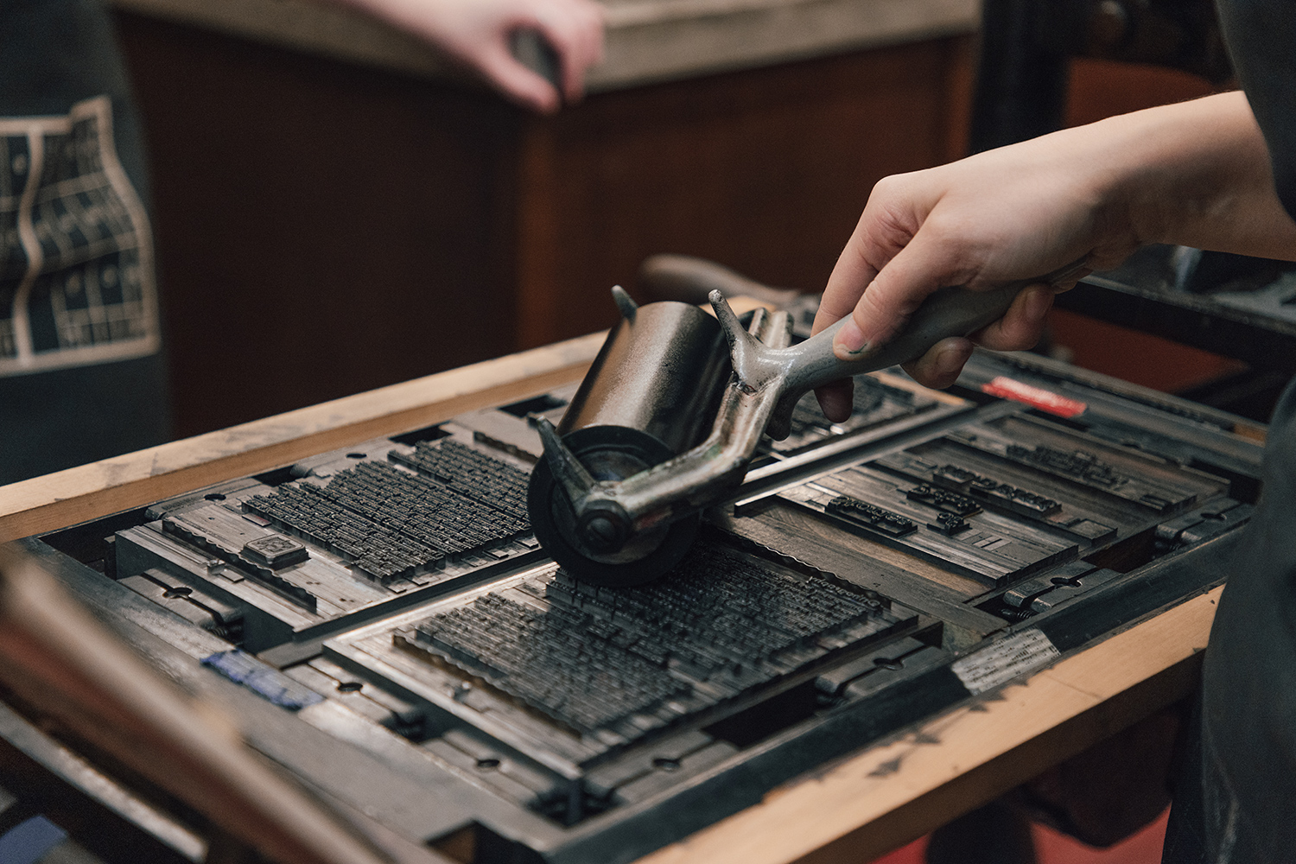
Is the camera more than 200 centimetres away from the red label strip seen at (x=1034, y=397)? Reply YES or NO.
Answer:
NO
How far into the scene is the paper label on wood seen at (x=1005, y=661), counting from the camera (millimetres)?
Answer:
About 846 millimetres
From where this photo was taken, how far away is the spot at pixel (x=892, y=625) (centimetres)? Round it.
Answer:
About 85 centimetres
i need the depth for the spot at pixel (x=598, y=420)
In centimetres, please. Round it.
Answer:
About 87 centimetres
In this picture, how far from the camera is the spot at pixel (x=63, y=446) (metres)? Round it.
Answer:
About 1.23 metres
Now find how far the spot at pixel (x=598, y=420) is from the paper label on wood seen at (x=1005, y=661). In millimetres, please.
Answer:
About 190 millimetres
